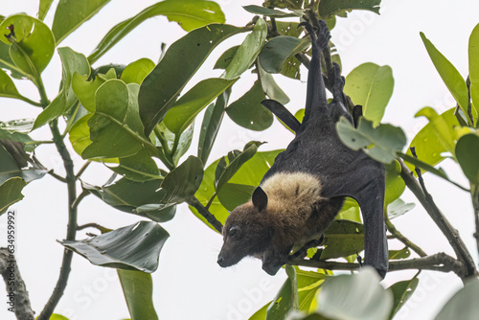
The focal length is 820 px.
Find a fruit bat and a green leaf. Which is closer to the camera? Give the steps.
Fruit bat: pixel (309, 181), depth: about 85.2 cm
Green leaf: pixel (177, 71), depth: about 71.2 cm
Comparison: 71.2 < 85.2
Answer: green leaf
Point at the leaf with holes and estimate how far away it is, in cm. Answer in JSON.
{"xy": [124, 247], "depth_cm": 73.2}
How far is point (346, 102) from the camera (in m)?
0.84
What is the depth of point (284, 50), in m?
0.73
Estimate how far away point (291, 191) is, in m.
0.85
